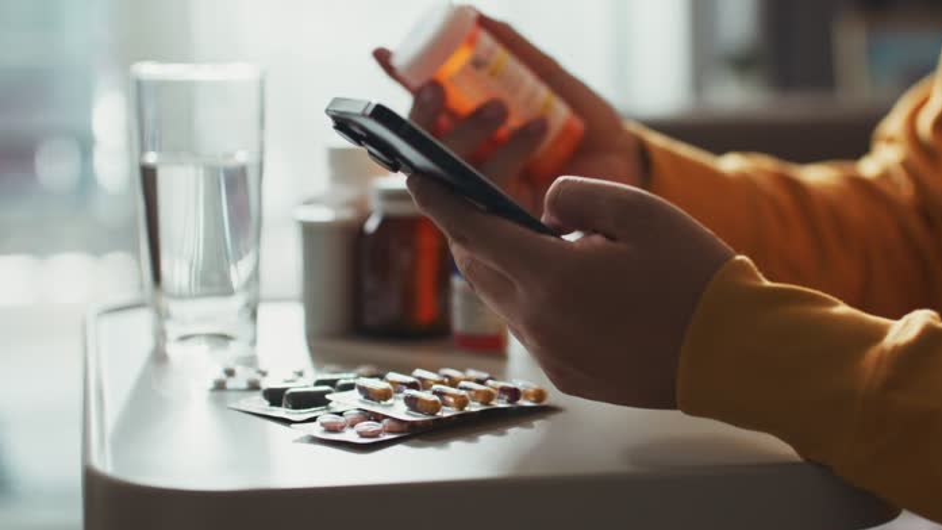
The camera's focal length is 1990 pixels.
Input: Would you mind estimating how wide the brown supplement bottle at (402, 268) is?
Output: Probably around 2.0 inches.
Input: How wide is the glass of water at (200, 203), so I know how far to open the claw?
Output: Looks like 2.4 inches.
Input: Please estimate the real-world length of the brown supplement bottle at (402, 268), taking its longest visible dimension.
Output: I'd put the brown supplement bottle at (402, 268) at 3.5 inches.
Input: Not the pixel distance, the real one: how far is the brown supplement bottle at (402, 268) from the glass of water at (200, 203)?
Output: Close to 4.9 inches.
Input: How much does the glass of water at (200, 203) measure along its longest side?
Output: 5.9 inches.
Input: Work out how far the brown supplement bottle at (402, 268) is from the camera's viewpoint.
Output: Depth: 43.5 inches.
